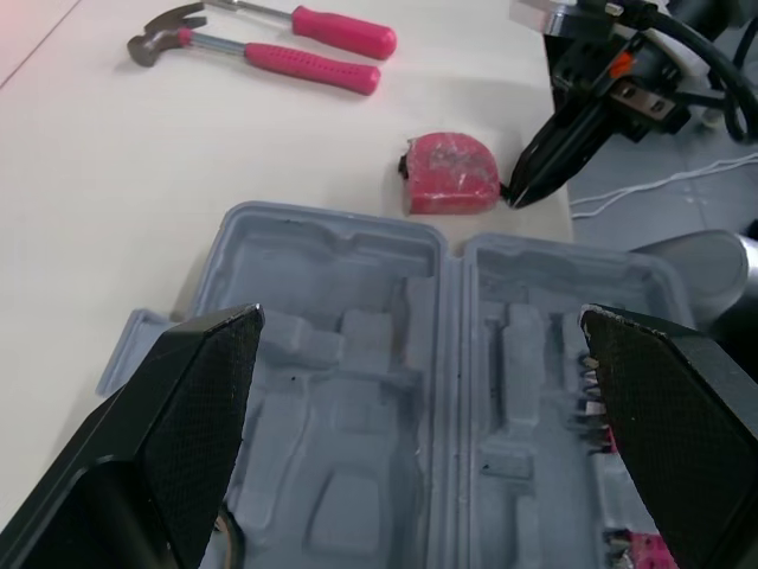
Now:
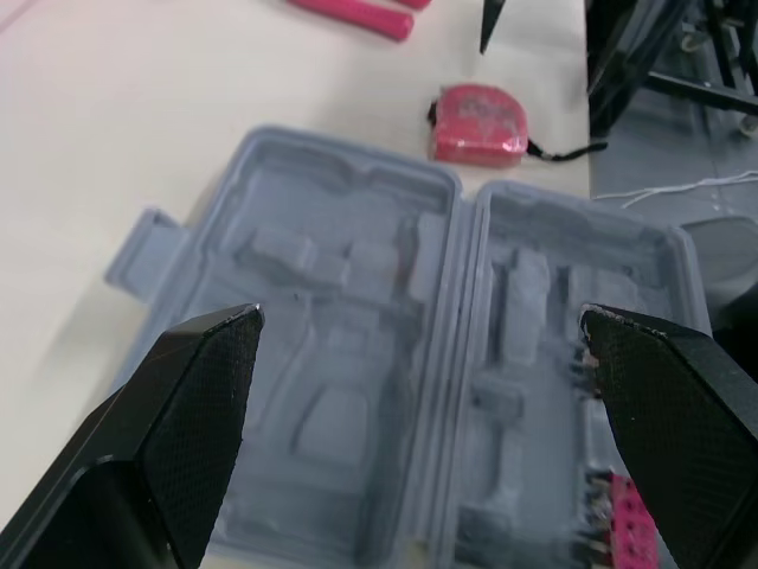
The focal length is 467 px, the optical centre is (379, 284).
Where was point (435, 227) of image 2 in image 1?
[424, 289]
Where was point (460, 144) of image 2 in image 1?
[434, 196]
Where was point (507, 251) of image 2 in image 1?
[498, 307]
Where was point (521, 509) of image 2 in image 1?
out of view
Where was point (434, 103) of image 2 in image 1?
[403, 156]
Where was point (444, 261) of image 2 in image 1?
[438, 326]
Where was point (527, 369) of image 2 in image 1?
[533, 427]
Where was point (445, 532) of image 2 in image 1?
out of view
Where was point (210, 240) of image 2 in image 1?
hidden
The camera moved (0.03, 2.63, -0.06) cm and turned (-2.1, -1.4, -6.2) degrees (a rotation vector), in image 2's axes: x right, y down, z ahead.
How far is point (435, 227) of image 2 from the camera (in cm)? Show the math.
Same point in image 1: (424, 289)
Lens distortion: small
Corrected for the turn = (424, 289) rotated by (2.1, 1.4, 6.2) degrees = (436, 277)
Shift in y = 277 - 227 = 50 px
Pixels from centre = 277 - 284 = -7 px
Depth = (focal length * move down - pixels from centre * move ahead) / shift = (467 * 2.63 - (-7) * (-0.06)) / 50 = (1228.21 - 0.42) / 50 = 1227.79 / 50 = 24.6 cm
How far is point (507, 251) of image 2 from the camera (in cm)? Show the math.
Same point in image 1: (498, 307)
Lens distortion: small
Corrected for the turn = (498, 307) rotated by (2.1, 1.4, 6.2) degrees = (508, 303)
Shift in y = 303 - 251 = 52 px
Pixels from centre = 303 - 284 = 19 px
Depth = (focal length * move down - pixels from centre * move ahead) / shift = (467 * 2.63 - 19 * (-0.06)) / 52 = (1228.21 - (-1.14)) / 52 = 1229.35 / 52 = 23.6 cm
